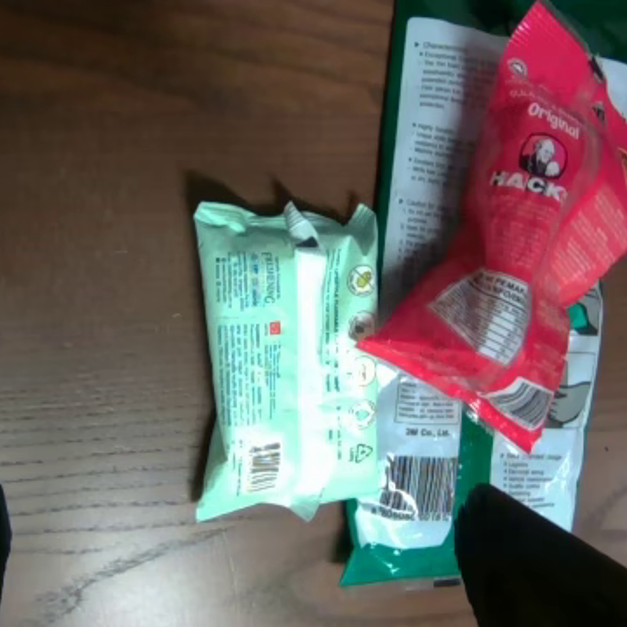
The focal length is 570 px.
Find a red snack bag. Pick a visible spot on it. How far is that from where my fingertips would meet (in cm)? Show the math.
Where the fingertips would meet: pixel (223, 514), depth ≈ 9.5 cm
Red snack bag: pixel (570, 183), depth ≈ 21.2 cm
Forward = object depth − fingertip depth = 21.2 − 9.5 = 11.7 cm
Right of the fingertips ≈ 12.9 cm
Down from the fingertips ≈ -8.3 cm
Distance = √(forward² + right² + down²) = √(11.7² + 12.9² + (-8.3)²) = 19.3 cm
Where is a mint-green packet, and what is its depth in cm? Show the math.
Position in the image: (288, 263)
Opposite edges: (285, 212), (288, 506)
Size in pixels = √((288 − 285)² + (506 − 212)²) = 294 px
Real size ≈ 12.5 cm
Depth = focal length × real size ÷ size in pixels = 570 × 12.5 ÷ 294 = 24.2 cm
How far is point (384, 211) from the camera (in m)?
0.249
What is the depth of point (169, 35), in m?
0.225
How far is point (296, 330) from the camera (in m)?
0.225
